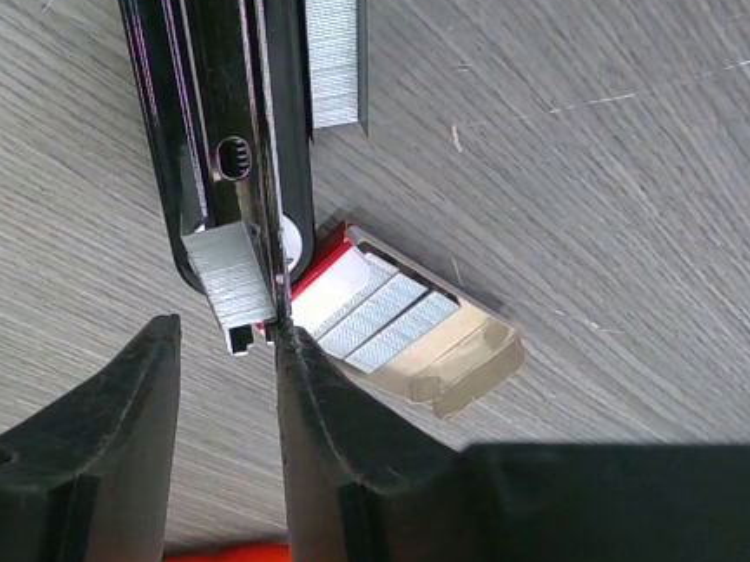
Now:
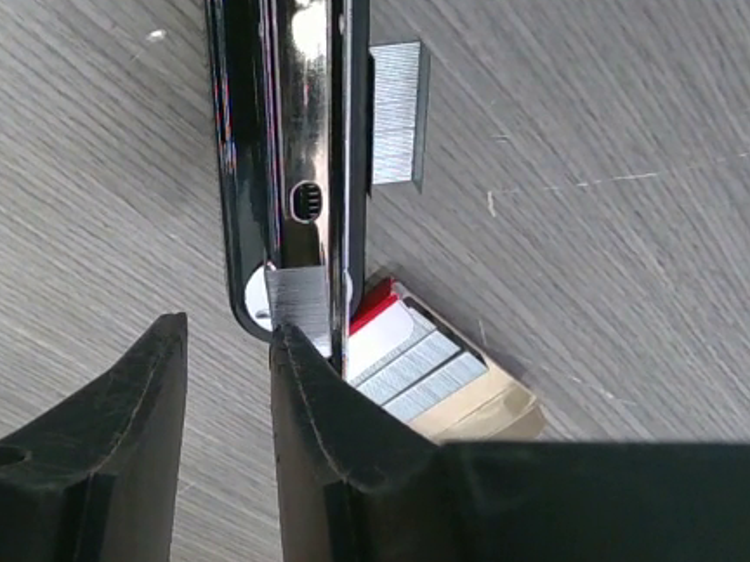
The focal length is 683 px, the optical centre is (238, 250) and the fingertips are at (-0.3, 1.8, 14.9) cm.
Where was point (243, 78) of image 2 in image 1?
[156, 24]
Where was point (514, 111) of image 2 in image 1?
[475, 36]
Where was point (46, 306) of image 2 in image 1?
out of view
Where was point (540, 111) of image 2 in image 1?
[504, 34]
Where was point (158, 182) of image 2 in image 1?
[92, 140]
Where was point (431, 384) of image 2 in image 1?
[401, 326]
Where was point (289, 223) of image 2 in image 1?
[218, 181]
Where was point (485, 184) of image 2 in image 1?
[448, 118]
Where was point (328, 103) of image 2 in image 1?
[247, 49]
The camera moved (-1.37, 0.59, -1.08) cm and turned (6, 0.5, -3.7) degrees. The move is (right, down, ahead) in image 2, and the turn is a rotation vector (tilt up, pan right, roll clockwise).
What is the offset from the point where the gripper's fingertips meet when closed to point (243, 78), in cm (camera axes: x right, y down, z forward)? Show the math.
Same point in image 1: (156, 24)
Lens distortion: small
Corrected for the turn = (156, 24) rotated by (-6, -0.5, 3.7) degrees = (164, 96)
Parallax in x = 164 − 243 = -79 px
Pixels from centre = 164 − 238 = -74 px
Depth = (focal length × move right − pixels from centre × move ahead) ÷ parallax = (683 × (-1.37) − (-74) × (-1.08)) ÷ (-79) = (-935.71 − 79.92) ÷ (-79) = -1015.63 ÷ (-79) = 12.9 cm
Right of the camera = (x − centre x) × depth ÷ focal length = (243 − 238) × 12.9 ÷ 683 = 0.1 cm
Down from the camera = (y − centre y) × depth ÷ focal length = (78 − 250) × 12.9 ÷ 683 = -3.2 cm
Offset = (right, down, depth) − fingertips = (0.1, -3.2, 12.9) − (-0.3, 1.8, 14.9) = (0.4, -5.0, -2.0) cm
If I closed now, would that point be between the fingertips? no
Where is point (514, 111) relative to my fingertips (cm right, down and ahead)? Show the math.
Same point in image 1: (475, 36)
Lens distortion: small
Corrected for the turn = (475, 36) rotated by (-6, -0.5, 3.7) degrees = (473, 128)
Parallax in x = 473 − 514 = -41 px
Pixels from centre = 473 − 238 = 235 px
Depth = (focal length × move right − pixels from centre × move ahead) ÷ parallax = (683 × (-1.37) − 235 × (-1.08)) ÷ (-41) = (-935.71 − (-253.8)) ÷ (-41) = -681.91 ÷ (-41) = 16.6 cm
Right of the camera = (x − centre x) × depth ÷ focal length = (514 − 238) × 16.6 ÷ 683 = 6.7 cm
Down from the camera = (y − centre y) × depth ÷ focal length = (111 − 250) × 16.6 ÷ 683 = -3.4 cm
Offset = (right, down, depth) − fingertips = (6.7, -3.4, 16.6) − (-0.3, 1.8, 14.9) = (7.0, -5.2, 1.7) cm
If I closed now, would that point be between the fingertips? no
